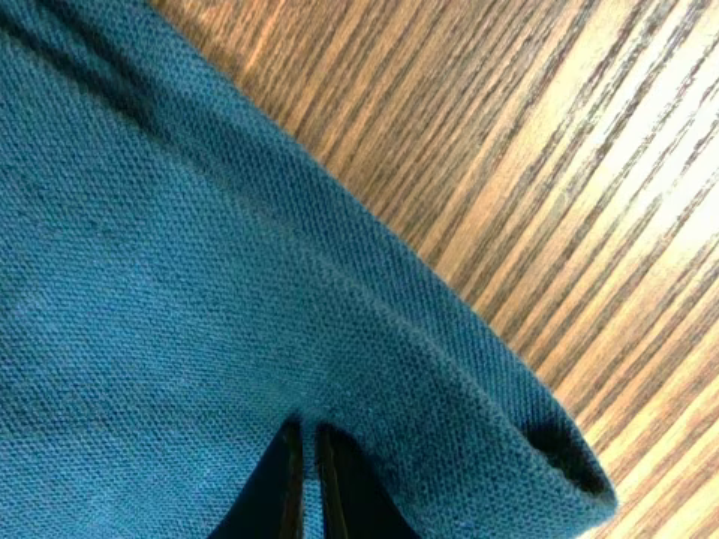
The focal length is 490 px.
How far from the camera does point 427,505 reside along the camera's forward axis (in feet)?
0.29

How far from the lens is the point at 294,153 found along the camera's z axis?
0.08 metres

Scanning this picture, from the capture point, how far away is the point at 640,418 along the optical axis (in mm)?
98

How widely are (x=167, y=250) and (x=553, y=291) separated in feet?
0.22

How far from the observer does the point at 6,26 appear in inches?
2.72

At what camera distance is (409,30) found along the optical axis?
7.4 centimetres

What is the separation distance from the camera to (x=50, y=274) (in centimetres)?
7.9

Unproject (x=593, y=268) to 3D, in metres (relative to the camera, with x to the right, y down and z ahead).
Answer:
(0.041, 0.000, 0.088)

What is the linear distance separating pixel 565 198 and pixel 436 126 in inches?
0.99

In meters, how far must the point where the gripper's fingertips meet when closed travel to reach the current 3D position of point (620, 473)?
0.06

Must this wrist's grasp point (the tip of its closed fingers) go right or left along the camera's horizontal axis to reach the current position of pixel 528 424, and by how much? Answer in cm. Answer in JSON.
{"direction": "right", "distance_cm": 3.8}

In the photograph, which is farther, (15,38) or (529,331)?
(529,331)

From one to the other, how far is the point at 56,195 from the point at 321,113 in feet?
0.15

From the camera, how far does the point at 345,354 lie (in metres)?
0.08

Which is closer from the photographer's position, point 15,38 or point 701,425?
point 15,38

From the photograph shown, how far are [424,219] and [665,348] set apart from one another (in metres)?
0.05

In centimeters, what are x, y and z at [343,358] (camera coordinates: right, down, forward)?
(-0.3, 1.5, 8.3)

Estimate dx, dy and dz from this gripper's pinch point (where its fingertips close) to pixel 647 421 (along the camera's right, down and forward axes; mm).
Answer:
(64, -5, 4)

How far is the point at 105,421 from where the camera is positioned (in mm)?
87

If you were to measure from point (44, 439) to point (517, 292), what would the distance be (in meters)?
0.09

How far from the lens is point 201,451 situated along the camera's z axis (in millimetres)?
90

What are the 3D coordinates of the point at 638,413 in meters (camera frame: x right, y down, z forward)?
(0.054, 0.028, 0.098)
